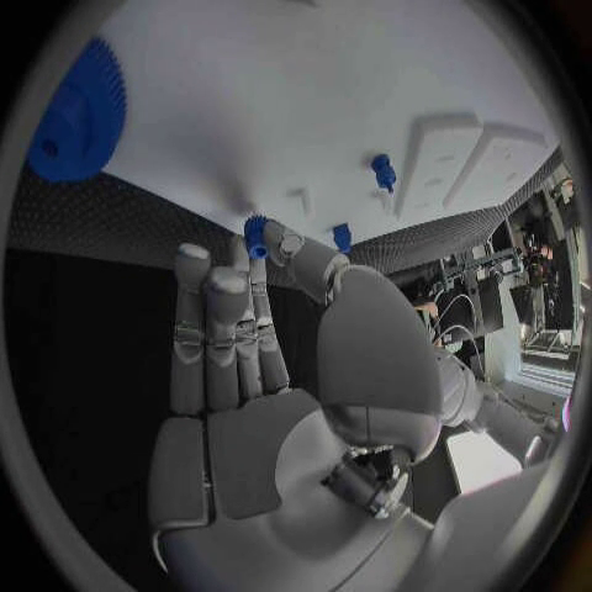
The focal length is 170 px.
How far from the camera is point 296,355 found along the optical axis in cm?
119.3

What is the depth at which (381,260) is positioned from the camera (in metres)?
0.39

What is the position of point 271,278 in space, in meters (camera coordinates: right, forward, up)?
(-0.040, 0.352, 0.030)

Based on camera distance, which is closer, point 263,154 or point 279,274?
point 263,154

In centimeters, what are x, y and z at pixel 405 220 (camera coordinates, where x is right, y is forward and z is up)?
(15.1, 18.2, 8.0)

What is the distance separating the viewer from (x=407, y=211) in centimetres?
15.6

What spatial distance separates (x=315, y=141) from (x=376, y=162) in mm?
47

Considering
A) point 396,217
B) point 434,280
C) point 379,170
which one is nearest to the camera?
point 379,170

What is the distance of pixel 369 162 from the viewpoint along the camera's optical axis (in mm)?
96

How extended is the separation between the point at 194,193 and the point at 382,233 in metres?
0.24

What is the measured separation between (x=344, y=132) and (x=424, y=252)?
44.0 centimetres

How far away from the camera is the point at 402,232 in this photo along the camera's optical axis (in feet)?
0.75

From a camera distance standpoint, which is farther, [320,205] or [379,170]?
[320,205]

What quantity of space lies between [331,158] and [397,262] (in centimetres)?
44.3

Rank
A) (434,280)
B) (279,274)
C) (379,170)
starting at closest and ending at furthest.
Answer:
(379,170) → (279,274) → (434,280)

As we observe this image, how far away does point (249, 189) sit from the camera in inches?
4.28

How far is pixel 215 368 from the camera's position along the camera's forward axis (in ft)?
0.26

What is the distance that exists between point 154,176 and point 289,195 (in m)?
0.10

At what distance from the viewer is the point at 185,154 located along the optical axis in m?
0.07

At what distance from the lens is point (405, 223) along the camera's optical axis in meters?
0.19

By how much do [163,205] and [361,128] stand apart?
0.14 m

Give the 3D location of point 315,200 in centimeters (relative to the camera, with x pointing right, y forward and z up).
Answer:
(2.1, 13.4, 6.6)

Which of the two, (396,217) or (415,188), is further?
(396,217)
